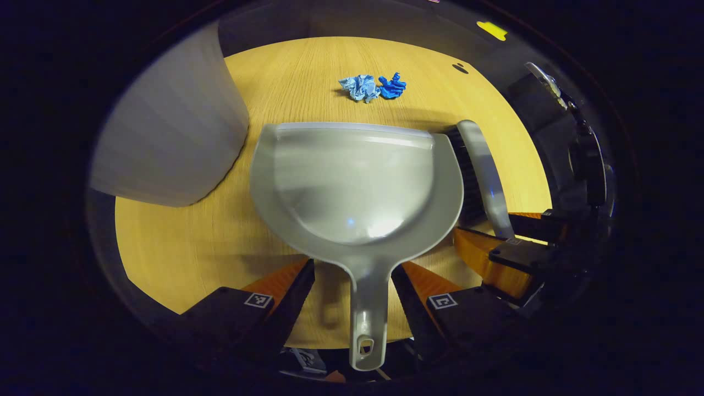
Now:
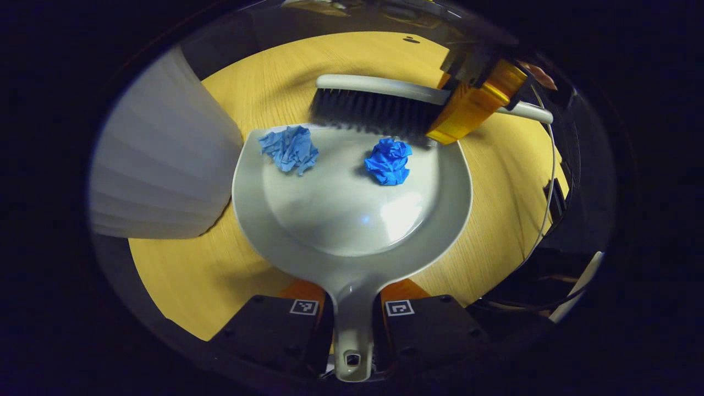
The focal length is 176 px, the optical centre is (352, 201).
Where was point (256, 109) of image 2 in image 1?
[274, 99]
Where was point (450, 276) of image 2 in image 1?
hidden
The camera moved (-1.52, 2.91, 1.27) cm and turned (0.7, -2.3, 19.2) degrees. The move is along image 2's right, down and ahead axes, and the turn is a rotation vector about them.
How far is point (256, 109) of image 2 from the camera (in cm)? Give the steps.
Same point in image 1: (274, 99)
Lens distortion: too large to triangulate
Estimated depth ≈ 18.9 cm
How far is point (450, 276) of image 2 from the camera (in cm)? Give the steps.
Same point in image 1: hidden, so can't triangulate
Estimated depth ≈ 14.7 cm
